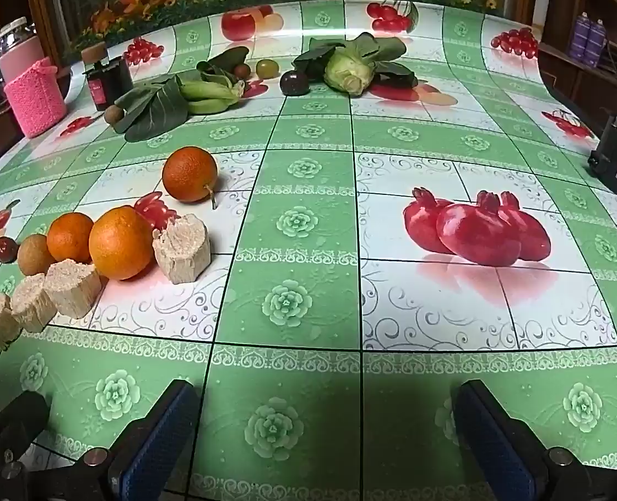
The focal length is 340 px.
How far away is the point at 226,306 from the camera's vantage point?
140 mm

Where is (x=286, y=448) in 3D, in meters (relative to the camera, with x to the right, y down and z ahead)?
(-0.008, 0.065, 0.099)

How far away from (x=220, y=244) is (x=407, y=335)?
98 millimetres

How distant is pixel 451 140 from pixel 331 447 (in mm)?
228

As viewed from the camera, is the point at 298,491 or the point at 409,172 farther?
the point at 409,172

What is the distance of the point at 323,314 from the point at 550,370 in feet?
0.334

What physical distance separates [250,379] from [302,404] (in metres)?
0.022

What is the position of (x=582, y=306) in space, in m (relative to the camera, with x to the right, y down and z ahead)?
(0.138, 0.023, 0.129)

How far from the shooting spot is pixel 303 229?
0.556ft

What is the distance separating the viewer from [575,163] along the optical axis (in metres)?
0.228

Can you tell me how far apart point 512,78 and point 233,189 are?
0.428 metres

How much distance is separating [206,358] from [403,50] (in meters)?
0.358

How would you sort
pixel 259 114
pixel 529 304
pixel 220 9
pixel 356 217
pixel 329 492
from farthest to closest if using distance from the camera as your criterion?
pixel 220 9 > pixel 259 114 > pixel 356 217 > pixel 529 304 > pixel 329 492

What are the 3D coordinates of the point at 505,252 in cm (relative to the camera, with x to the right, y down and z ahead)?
(10.2, -0.1, 15.5)

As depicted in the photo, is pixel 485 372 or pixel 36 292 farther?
pixel 36 292

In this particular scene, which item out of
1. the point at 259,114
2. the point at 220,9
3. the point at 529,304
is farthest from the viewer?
the point at 220,9

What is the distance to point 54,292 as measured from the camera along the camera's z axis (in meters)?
0.128

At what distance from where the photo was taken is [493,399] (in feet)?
0.281

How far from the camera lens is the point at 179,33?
1.386 ft

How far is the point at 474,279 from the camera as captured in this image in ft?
0.474

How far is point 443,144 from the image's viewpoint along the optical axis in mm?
229

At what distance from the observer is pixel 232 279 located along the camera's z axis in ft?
0.492

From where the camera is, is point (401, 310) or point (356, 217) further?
point (356, 217)
